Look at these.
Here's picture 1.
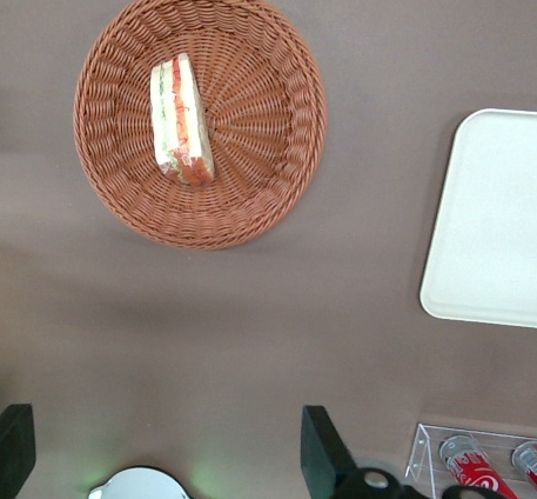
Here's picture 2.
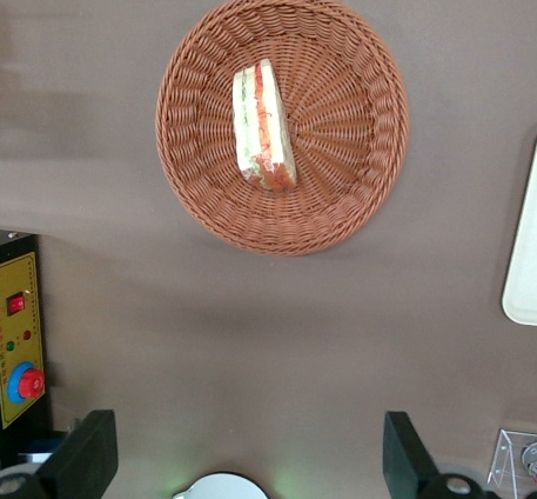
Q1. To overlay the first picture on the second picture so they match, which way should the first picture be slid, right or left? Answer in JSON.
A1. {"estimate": "right"}

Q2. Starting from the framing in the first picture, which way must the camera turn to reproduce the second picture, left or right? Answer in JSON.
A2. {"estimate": "left"}

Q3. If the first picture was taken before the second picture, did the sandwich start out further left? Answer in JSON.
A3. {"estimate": "yes"}

